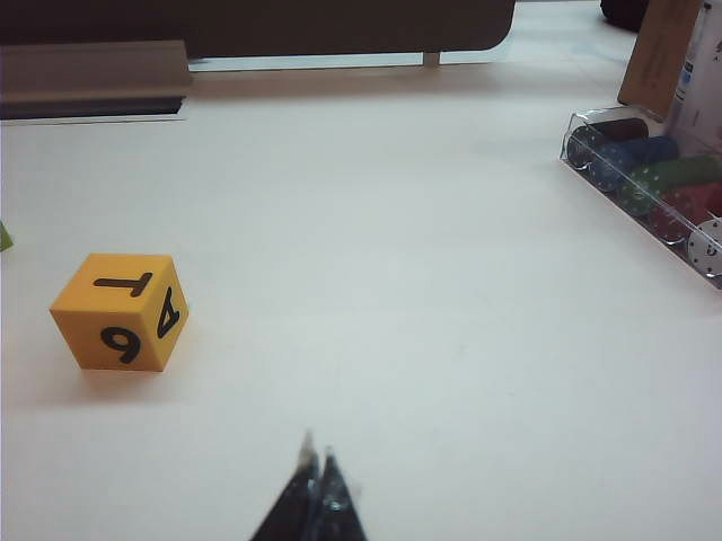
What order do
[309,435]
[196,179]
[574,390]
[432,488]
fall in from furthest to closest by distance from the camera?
1. [196,179]
2. [574,390]
3. [309,435]
4. [432,488]

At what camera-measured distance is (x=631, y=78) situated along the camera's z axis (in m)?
0.60

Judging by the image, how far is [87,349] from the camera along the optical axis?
0.30m

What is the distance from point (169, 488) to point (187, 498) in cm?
1.1

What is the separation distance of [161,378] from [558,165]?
1.329 ft

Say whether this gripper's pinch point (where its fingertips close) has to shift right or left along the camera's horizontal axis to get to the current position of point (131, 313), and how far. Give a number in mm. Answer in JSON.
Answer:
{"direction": "left", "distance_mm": 119}

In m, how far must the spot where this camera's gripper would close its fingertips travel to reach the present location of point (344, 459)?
0.18

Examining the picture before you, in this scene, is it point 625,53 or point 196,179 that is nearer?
point 196,179

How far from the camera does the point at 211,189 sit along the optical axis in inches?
18.49

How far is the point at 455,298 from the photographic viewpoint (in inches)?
14.12

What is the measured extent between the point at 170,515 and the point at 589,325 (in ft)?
0.88

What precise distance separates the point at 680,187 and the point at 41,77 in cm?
71.7

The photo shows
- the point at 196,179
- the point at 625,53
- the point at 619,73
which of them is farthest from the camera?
the point at 625,53

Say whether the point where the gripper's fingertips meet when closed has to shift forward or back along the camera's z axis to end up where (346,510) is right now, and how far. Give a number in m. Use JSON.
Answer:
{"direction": "forward", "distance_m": 0.149}

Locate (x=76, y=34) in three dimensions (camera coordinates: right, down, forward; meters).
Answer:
(-0.366, -0.295, 0.646)

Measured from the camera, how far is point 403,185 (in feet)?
1.56

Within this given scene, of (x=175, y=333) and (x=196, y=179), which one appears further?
(x=196, y=179)

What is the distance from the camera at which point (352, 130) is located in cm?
56.6

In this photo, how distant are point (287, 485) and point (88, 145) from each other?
1.459ft

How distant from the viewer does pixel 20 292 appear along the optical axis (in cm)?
36.3

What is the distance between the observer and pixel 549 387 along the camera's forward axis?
300 mm

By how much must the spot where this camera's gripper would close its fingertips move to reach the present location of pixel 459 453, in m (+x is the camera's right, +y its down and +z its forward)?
(0.057, 0.059, 0.172)

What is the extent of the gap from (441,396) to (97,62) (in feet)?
1.99

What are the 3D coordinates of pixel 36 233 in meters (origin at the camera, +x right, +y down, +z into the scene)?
(-0.267, -0.028, 0.417)

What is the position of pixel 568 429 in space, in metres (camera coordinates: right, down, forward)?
(0.108, 0.087, 0.279)

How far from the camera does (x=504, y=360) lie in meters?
0.32

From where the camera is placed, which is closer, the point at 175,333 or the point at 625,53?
the point at 175,333
